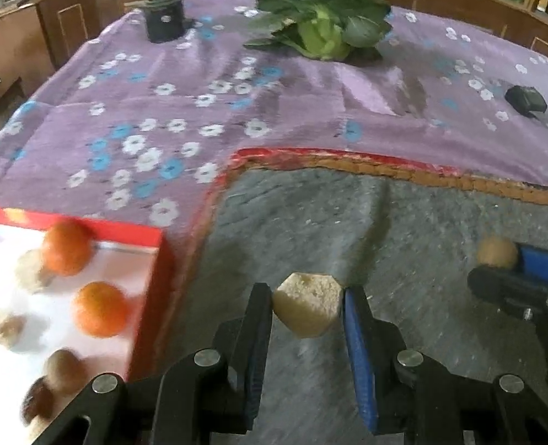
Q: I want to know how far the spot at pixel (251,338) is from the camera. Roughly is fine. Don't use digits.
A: nine centimetres
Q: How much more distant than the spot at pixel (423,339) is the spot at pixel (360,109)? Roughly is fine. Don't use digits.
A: eleven centimetres
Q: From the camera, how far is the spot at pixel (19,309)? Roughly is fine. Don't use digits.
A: eighteen centimetres
